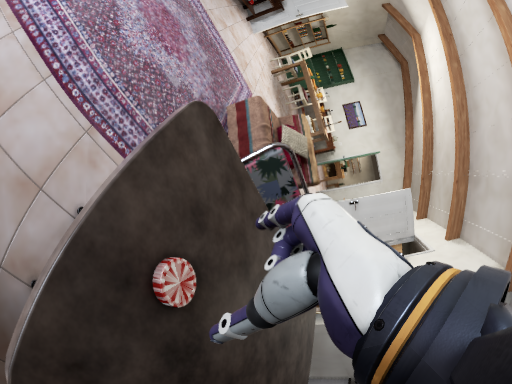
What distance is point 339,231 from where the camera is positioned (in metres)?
0.09

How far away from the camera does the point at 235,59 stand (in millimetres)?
2440

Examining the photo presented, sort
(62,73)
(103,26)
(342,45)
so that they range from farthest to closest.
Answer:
(342,45), (103,26), (62,73)

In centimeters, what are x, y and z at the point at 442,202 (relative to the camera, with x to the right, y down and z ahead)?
(323.9, 18.2, 276.5)

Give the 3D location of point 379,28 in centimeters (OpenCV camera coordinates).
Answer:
(351.4, -465.2, 418.0)

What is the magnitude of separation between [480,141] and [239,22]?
4081 mm

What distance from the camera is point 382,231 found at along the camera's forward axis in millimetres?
3026

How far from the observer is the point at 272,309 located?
9.8 cm

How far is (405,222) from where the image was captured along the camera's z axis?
9.374ft

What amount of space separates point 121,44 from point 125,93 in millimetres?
350

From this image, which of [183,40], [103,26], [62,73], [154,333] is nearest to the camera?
[154,333]

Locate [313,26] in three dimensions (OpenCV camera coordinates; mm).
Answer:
(1480, -4261, 4283)

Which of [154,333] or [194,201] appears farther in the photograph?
[194,201]

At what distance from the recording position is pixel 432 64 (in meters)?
2.76

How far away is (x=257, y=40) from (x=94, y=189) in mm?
4358

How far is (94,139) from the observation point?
76.8 cm

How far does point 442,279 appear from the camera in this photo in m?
0.05

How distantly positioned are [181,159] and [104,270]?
0.609ft

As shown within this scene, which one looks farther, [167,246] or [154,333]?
[167,246]

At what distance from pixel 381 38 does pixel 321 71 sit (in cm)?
225.9

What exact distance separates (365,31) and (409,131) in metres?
3.12

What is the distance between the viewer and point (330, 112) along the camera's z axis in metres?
5.51

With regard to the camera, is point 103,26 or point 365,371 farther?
point 103,26
